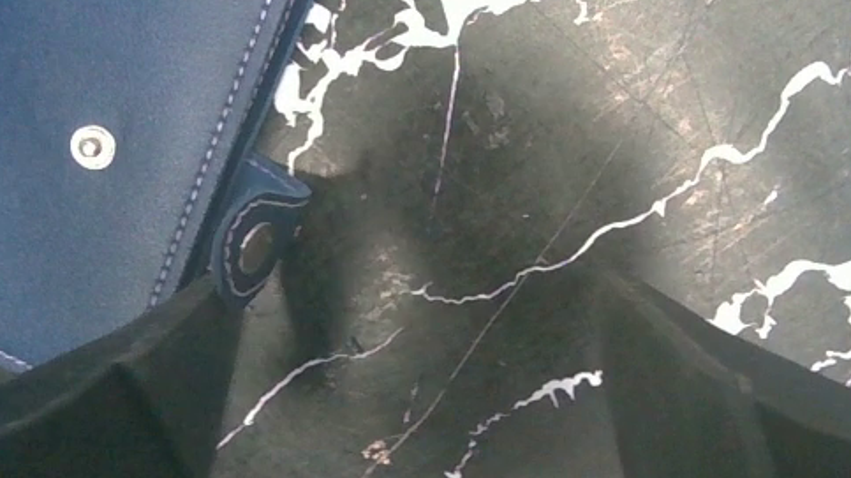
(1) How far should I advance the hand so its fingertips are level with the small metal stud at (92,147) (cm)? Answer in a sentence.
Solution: To be level with the small metal stud at (92,147), the gripper must still advance 2.4 centimeters.
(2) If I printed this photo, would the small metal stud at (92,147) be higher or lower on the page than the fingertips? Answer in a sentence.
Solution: In the photo, the small metal stud at (92,147) appears higher than the fingertips.
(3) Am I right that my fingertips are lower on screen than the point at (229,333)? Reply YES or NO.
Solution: NO.
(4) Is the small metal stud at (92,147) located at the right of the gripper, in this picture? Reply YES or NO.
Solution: NO
